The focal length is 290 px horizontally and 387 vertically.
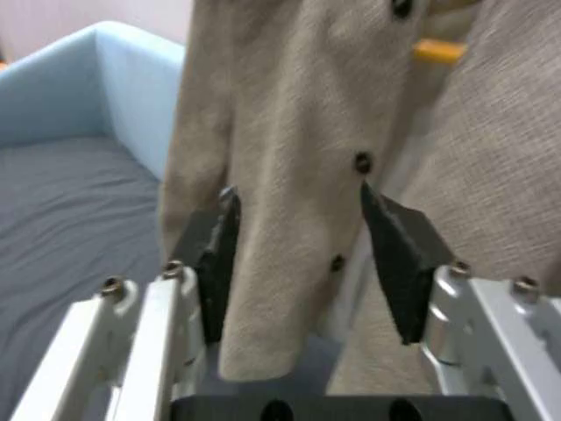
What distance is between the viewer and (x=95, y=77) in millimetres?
1315

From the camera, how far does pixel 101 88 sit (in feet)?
4.40

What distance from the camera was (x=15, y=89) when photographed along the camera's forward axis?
1.14m

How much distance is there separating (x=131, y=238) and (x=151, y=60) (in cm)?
52.1

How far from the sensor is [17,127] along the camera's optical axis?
1.18 metres

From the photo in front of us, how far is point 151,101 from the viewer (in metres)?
1.12

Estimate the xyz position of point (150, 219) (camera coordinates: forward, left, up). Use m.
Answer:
(0.949, 0.425, -0.021)

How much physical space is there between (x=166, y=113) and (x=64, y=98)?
572 millimetres

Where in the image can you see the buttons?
(362, 161)

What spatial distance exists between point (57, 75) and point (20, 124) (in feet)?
0.69

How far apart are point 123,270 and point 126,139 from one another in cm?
71.1

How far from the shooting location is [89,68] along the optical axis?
129.2 cm

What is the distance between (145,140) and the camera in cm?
121.1

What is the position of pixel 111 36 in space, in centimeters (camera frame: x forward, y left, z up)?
(119.1, 69.9, 55.2)

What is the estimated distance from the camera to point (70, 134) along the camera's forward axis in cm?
131.5
